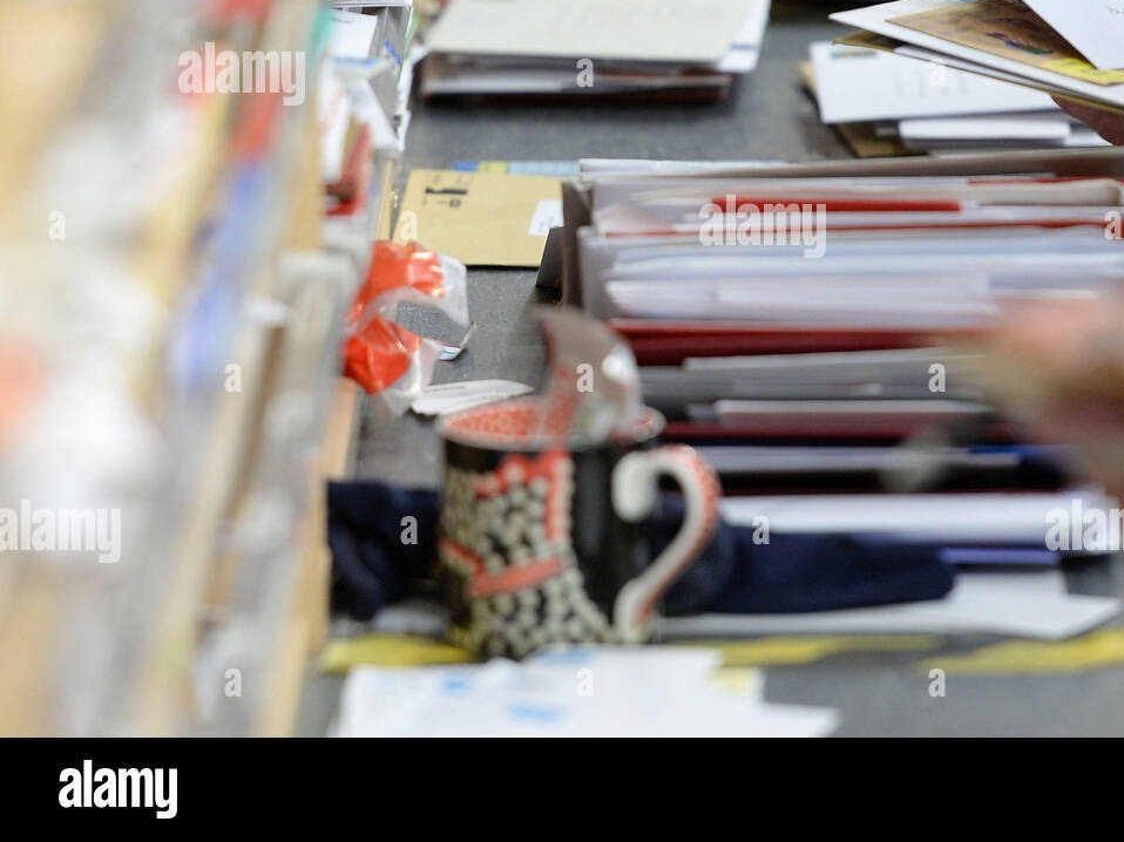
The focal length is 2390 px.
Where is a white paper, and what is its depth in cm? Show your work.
Position in the image: (570, 698)
Edge pixels: (342, 698), (837, 711)
Apparent span = √((837 - 342)² + (711 - 698)²) = 495 px
True span ≈ 20.0 cm
Distance = focal length · true span / apparent span = 2390 · 20.0 / 495 = 96.6 cm
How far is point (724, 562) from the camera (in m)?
1.027
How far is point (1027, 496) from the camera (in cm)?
108.8
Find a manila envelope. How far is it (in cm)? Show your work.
Position in the image: (481, 216)
Edge pixels: (398, 209), (560, 219)
Apparent span = √((560 - 398)² + (219 - 209)²) = 162 px
True span ≈ 10.0 cm
Distance = focal length · true span / apparent span = 2390 · 10.0 / 162 = 147.5 cm
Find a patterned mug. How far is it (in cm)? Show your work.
Position in the image: (559, 530)
Edge pixels: (440, 548), (717, 508)
Apparent span = √((717 - 440)² + (548 - 508)²) = 280 px
True span ≈ 11.5 cm
Distance = focal length · true span / apparent span = 2390 · 11.5 / 280 = 98.2 cm
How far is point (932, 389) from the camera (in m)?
1.082
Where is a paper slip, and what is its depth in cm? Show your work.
Position in the image: (945, 615)
Edge pixels: (665, 629), (1118, 602)
Apparent span = √((1118 - 665)² + (629 - 602)²) = 454 px
True span ≈ 19.7 cm
Distance = focal length · true span / apparent span = 2390 · 19.7 / 454 = 103.7 cm
